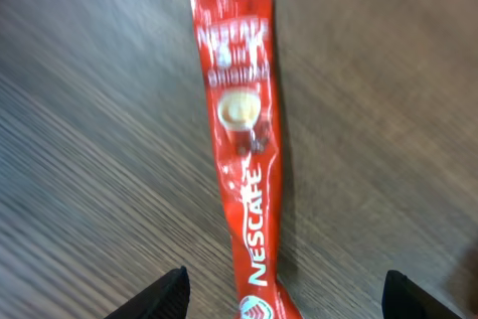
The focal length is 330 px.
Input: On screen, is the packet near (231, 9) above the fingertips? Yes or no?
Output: yes
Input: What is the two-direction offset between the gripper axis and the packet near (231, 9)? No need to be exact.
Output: 1 in left, then 3 in up
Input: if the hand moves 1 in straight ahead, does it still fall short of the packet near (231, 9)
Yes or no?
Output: yes
